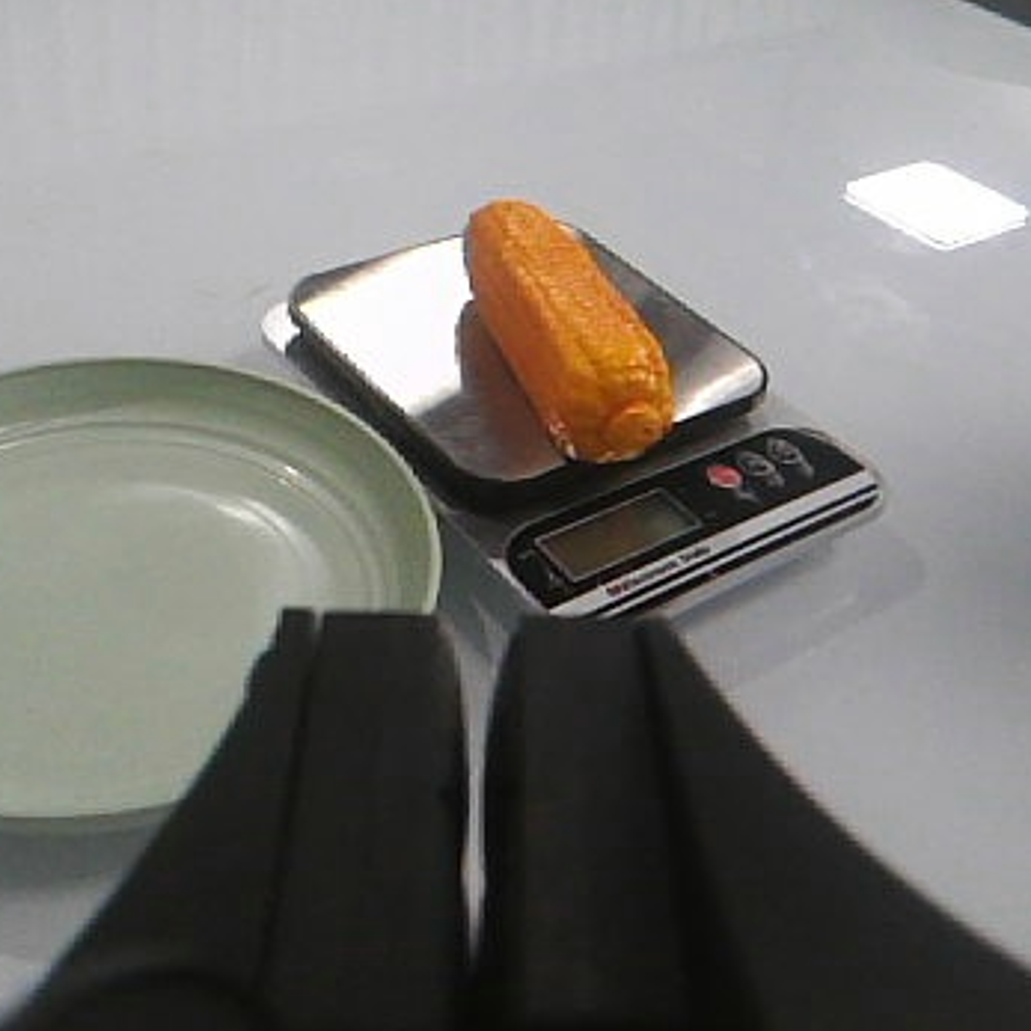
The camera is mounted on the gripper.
Query: What depth would a depth sensor at the camera report for the scale at [747, 485] (centimeters)?
Result: About 49 cm.
Query: Hey, how wide's the corn at [586, 360] (centimeters)?
Result: About 4 cm.
Query: How far off is the corn at [586, 360] from whoever took this picture (centimeters)?
Result: About 45 cm.
Query: The corn at [586, 360] from the plate at [13, 598], distance (centimeters)?
Result: About 19 cm.
